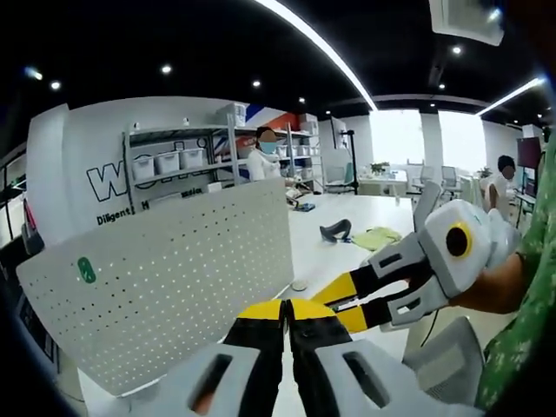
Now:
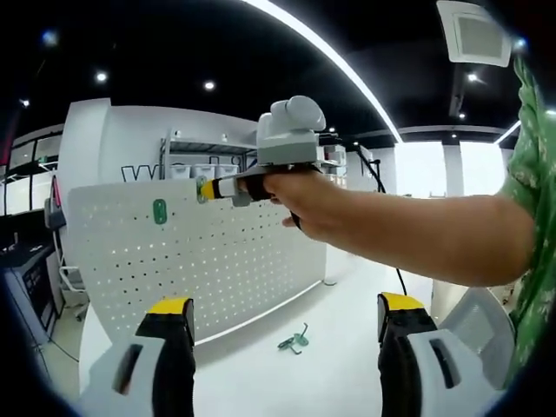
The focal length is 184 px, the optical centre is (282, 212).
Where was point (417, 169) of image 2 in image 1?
[393, 137]
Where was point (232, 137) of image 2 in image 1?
[194, 120]
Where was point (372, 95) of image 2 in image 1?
[344, 64]
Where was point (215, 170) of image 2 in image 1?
[179, 157]
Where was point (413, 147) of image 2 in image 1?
[389, 115]
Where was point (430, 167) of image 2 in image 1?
[407, 135]
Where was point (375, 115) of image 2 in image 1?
[348, 84]
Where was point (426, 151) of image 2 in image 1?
[403, 119]
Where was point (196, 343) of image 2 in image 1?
[167, 374]
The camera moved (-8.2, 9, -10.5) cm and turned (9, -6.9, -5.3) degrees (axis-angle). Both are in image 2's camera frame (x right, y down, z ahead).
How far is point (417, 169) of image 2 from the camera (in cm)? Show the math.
In image 1: (393, 137)
Lens distortion: too large to triangulate
Depth: about 452.7 cm
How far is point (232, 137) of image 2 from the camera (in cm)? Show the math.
In image 1: (194, 120)
Lens distortion: too large to triangulate
Depth: about 298.2 cm
